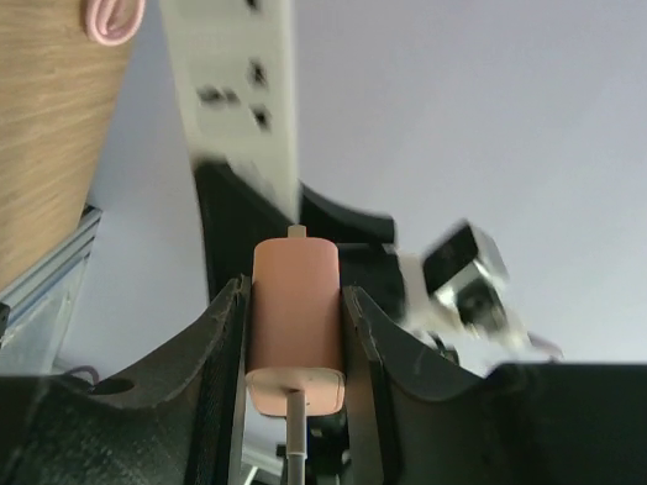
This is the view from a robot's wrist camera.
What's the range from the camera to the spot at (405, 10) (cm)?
Roughly 52.7 centimetres from the viewpoint.
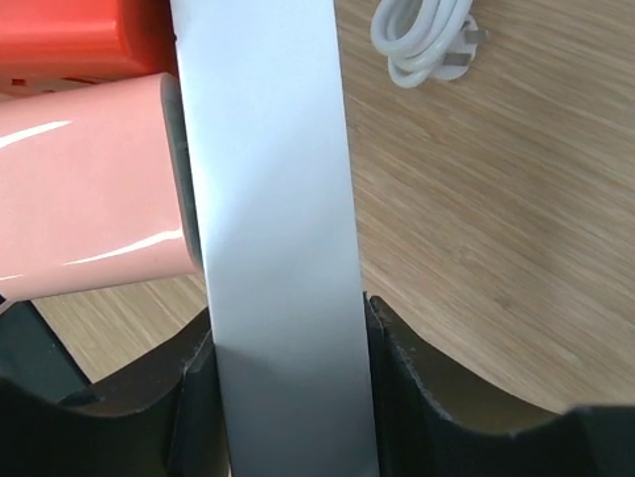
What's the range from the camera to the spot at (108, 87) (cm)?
Roughly 10.0 centimetres from the viewpoint.
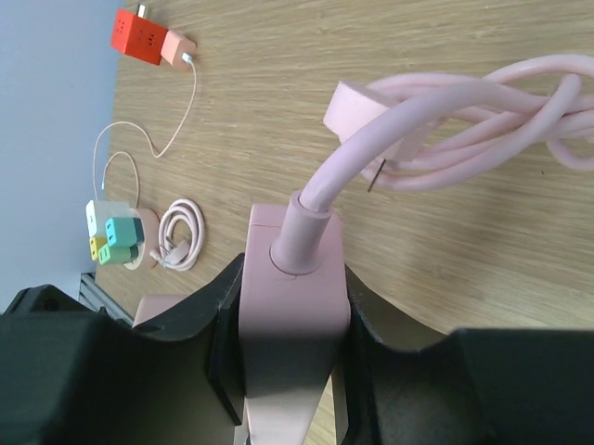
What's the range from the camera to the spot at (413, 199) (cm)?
Roughly 30.1 centimetres from the viewpoint.
